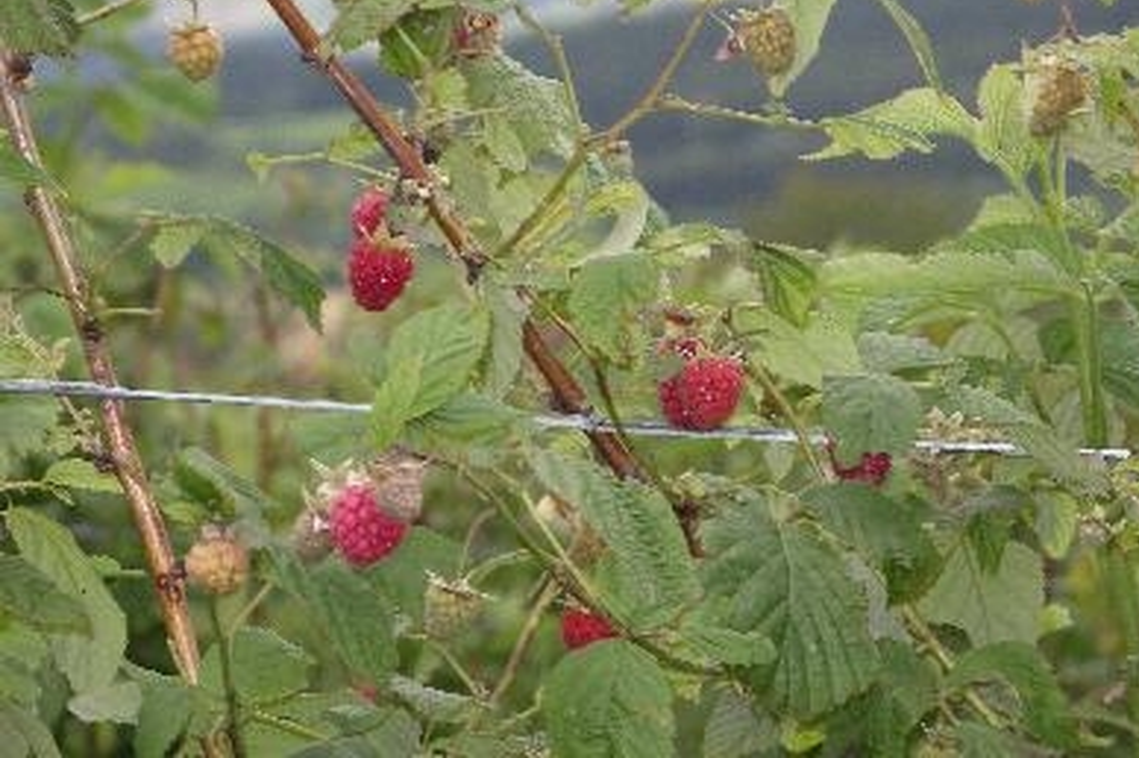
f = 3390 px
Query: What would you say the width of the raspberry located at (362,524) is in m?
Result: 0.020 meters
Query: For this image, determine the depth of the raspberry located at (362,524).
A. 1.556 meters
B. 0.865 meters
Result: B
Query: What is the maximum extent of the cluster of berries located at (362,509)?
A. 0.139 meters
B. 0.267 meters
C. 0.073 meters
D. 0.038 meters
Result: D
